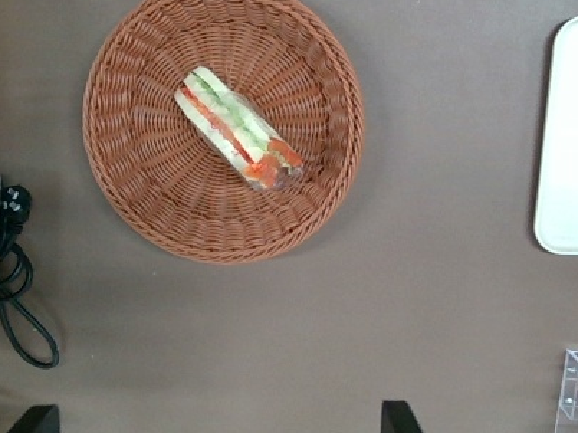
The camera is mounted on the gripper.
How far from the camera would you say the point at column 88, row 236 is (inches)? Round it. roughly 26 inches
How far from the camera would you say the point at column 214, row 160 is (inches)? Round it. roughly 25 inches
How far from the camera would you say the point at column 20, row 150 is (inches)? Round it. roughly 25 inches
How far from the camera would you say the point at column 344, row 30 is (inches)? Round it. roughly 24 inches
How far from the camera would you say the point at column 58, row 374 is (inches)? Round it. roughly 28 inches
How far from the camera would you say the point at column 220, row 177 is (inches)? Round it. roughly 25 inches
